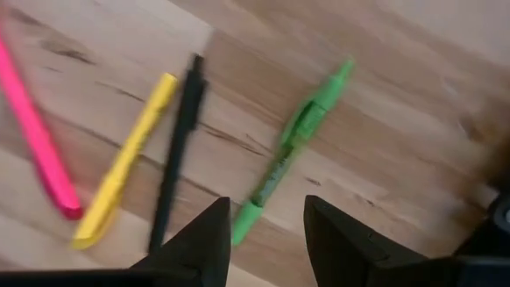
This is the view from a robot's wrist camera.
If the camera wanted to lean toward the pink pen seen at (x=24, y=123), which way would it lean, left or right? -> Left
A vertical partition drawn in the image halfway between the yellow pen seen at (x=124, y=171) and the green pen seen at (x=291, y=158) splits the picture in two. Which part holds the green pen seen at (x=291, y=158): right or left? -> Right
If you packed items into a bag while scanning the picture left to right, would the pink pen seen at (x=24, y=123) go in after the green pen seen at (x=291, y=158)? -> No
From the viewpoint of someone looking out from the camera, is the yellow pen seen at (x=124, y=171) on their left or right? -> Left
